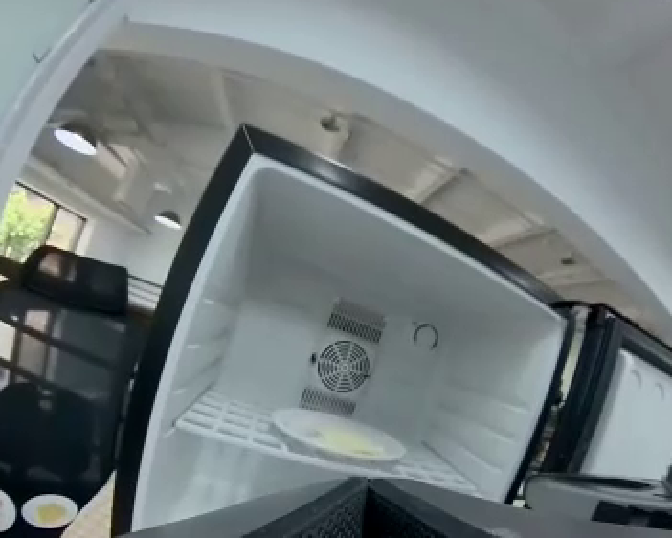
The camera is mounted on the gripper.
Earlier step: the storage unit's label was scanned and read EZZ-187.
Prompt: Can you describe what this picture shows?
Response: A tilted, wide-angle view looks into an open, nearly empty fridge-like compartment in a bright room, with the dark tip of a gripper at the bottom edge.

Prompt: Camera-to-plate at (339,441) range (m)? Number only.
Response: 0.29

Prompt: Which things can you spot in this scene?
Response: Open fridge, wire shelf, plates, round vent, hanging lamps, window, dark chair, gripper

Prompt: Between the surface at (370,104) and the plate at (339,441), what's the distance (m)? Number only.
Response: 1.37

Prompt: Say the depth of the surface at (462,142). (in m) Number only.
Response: 1.27

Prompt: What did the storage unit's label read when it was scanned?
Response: EZZ-187

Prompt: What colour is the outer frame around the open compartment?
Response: The outer frame is black.

